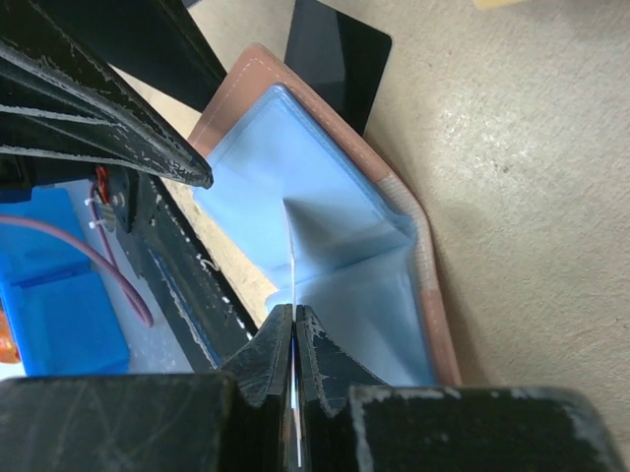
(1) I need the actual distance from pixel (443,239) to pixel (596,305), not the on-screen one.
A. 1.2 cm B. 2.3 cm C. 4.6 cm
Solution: C
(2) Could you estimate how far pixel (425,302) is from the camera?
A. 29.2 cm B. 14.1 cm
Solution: B
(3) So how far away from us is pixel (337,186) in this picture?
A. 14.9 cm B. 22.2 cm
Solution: A
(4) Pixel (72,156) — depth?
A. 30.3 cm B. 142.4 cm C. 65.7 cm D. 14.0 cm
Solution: D
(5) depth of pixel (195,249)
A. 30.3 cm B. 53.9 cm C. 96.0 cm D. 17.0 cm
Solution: A
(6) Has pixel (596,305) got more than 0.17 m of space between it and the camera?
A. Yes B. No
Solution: B
